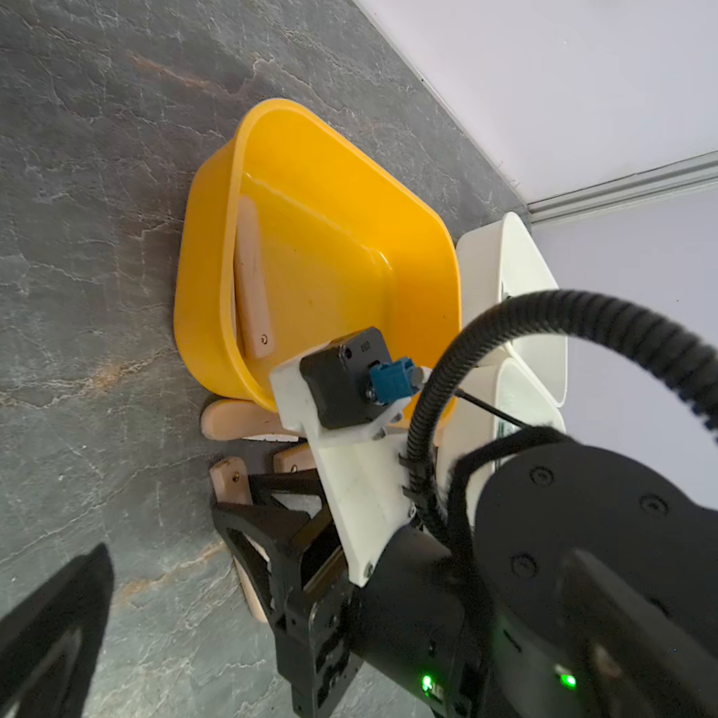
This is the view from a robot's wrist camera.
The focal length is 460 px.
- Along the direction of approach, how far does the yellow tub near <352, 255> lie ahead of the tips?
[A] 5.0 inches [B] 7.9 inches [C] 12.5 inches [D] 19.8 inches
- [C]
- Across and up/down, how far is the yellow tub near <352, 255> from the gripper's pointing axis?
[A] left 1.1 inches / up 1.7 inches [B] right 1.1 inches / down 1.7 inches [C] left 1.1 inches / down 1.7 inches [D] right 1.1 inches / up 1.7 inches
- [B]
